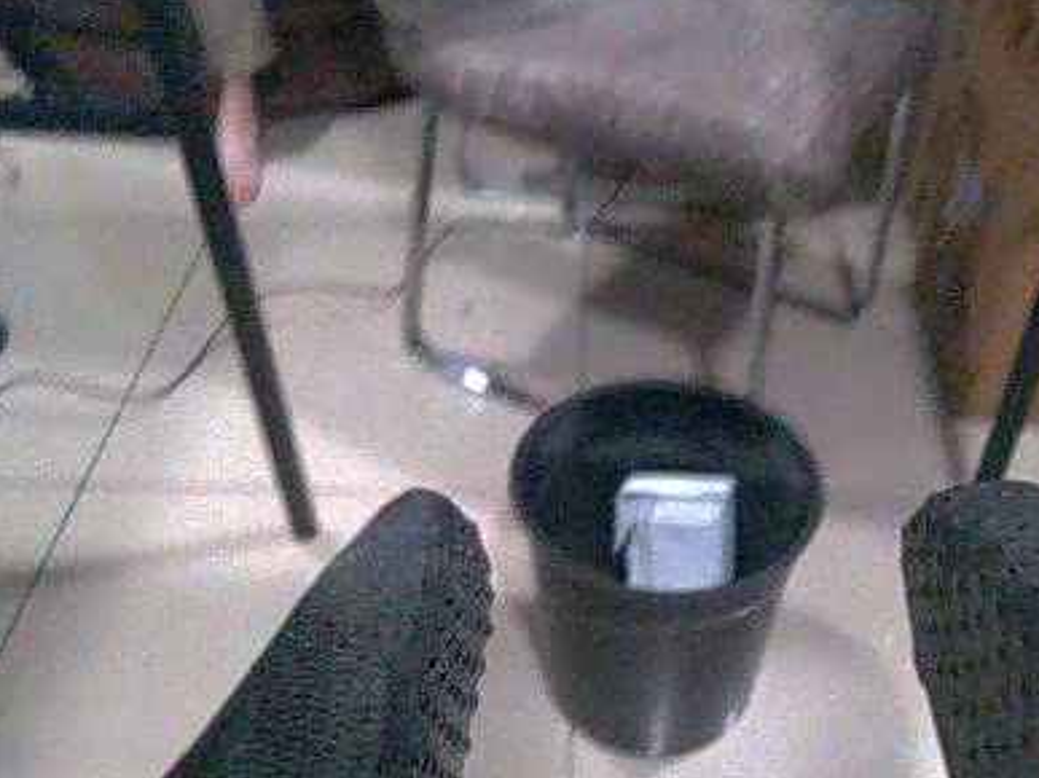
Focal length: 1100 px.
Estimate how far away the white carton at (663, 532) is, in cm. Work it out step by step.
True span ~ 11.4 cm
Edge pixels: (613, 532), (736, 532)
Span in pixels = 736 - 613 = 123 px
Depth = focal length * true span / span in pixels = 1100 * 11.4 / 123 = 102.0 cm
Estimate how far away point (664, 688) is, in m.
0.884
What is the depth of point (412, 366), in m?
1.360
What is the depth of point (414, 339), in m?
1.351
